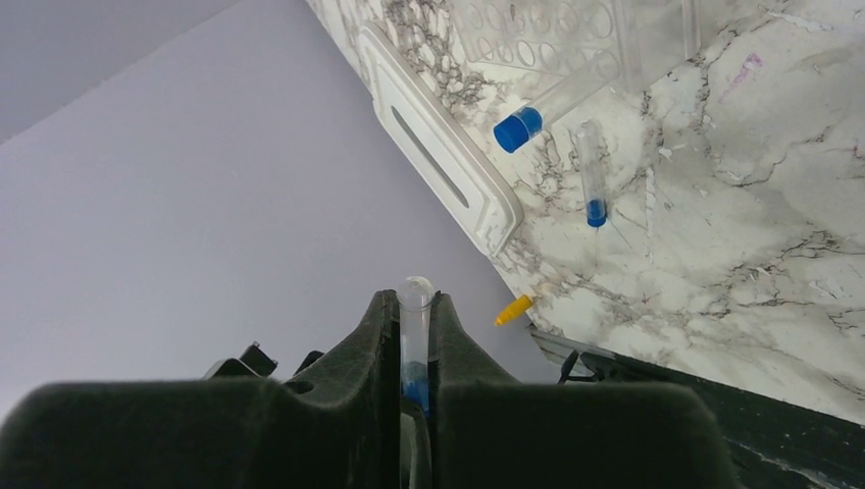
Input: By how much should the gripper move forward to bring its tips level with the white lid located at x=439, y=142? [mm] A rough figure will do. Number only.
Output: 332
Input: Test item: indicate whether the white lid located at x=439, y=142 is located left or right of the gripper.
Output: right
